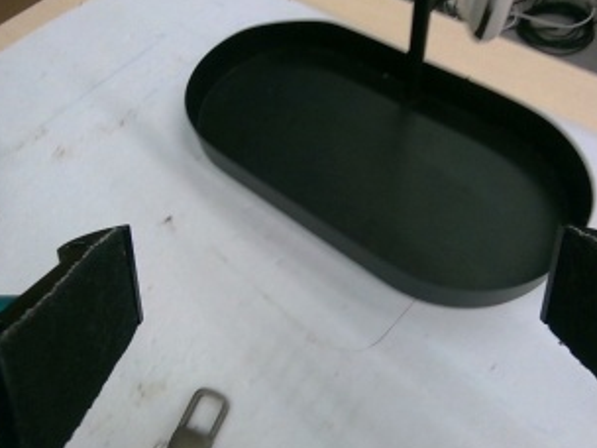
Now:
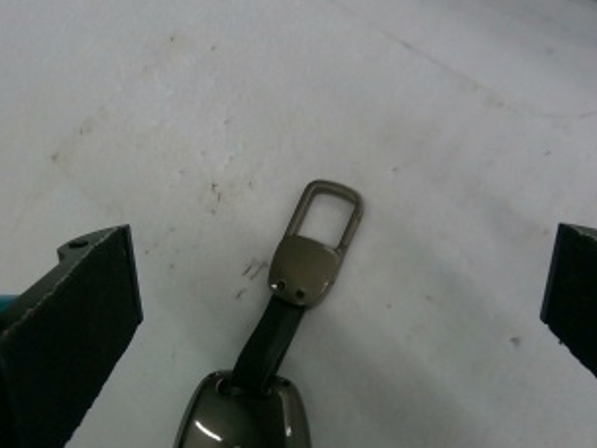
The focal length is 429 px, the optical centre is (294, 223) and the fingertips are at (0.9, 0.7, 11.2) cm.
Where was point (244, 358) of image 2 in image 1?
out of view
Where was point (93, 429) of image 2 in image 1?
out of view
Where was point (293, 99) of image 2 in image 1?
[195, 328]
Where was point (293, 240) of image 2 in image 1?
[183, 430]
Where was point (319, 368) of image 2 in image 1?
out of view
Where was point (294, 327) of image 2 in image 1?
out of view
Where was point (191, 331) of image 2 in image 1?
out of view
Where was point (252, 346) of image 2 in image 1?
out of view
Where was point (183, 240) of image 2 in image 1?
[116, 425]
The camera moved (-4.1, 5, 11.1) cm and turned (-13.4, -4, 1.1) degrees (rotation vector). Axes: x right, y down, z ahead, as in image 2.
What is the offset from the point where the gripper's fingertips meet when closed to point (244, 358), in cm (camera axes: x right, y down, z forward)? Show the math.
In image 1: out of view, so can't triangulate
Depth by eye ≈ 12.3 cm
Right of the camera = (x − centre x) × depth / focal length = (244 − 294) × 12.3 / 429 = -1.4 cm
Down from the camera = (y − centre y) × depth / focal length = (358 − 223) × 12.3 / 429 = 3.9 cm
Offset = (right, down, depth) − fingertips = (-1.4, 3.9, 12.3) − (0.9, 0.7, 11.2) = (-2.3, 3.2, 1.1) cm
If I closed now, would that point be between the fingertips? no
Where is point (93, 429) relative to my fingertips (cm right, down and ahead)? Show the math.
In image 1: out of view, so can't triangulate
Depth by eye ≈ 13.9 cm
Right of the camera ≈ -6.6 cm
Down from the camera ≈ 6.8 cm
Offset = (right, down, depth) − fingertips = (-6.6, 6.8, 13.9) − (0.9, 0.7, 11.2) = (-7.5, 6.1, 2.7) cm
If I closed now, would that point be between the fingertips? no
